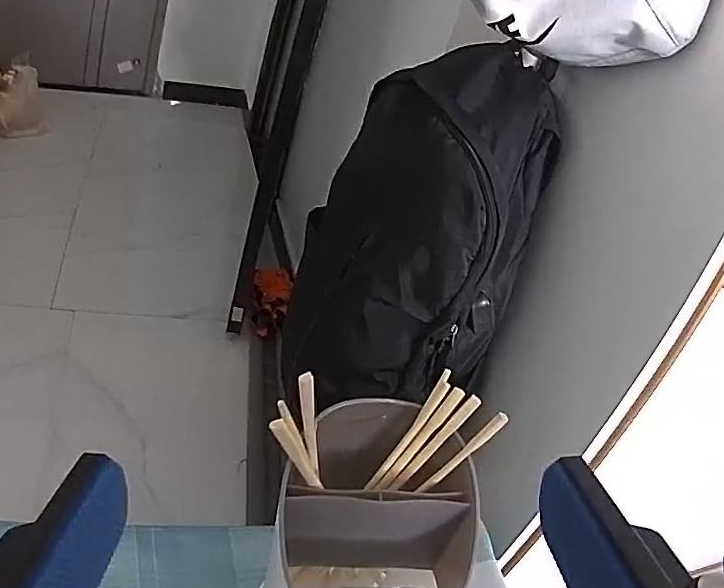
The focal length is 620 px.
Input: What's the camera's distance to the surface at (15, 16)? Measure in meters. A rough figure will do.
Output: 2.0
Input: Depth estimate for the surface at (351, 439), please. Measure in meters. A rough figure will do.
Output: 0.3
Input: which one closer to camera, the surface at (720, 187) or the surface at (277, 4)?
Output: surface at (720, 187)
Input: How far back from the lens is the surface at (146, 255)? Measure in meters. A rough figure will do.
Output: 1.4
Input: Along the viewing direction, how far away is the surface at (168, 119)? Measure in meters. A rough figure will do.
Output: 2.2
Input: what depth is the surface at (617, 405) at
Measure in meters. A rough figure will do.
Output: 0.5
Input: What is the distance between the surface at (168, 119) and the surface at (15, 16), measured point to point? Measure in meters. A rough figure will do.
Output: 0.8
